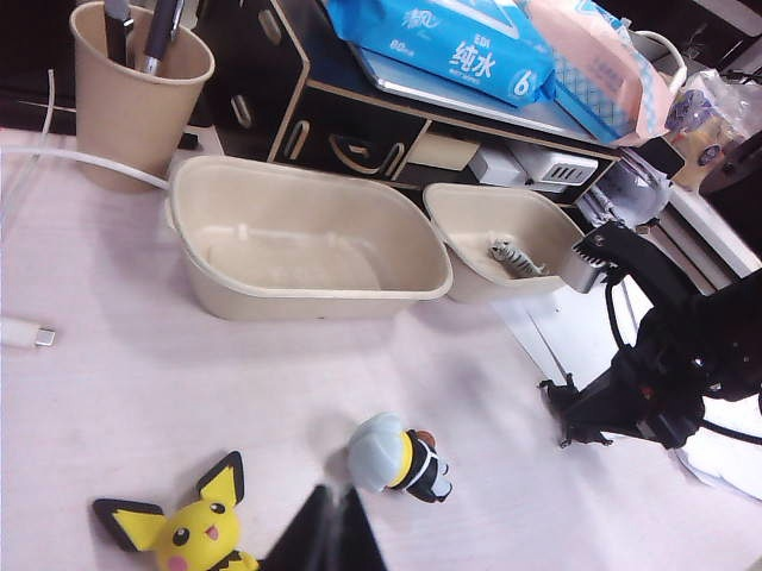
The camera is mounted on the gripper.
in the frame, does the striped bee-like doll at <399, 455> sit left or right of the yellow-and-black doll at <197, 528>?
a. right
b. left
a. right
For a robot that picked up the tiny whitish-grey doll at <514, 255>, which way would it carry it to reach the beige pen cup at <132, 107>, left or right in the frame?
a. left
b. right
a. left
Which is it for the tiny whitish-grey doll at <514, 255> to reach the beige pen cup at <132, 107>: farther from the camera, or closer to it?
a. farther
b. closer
b. closer
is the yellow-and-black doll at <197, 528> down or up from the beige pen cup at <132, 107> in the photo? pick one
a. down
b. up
a. down
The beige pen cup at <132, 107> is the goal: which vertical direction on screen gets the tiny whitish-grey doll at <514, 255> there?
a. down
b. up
b. up
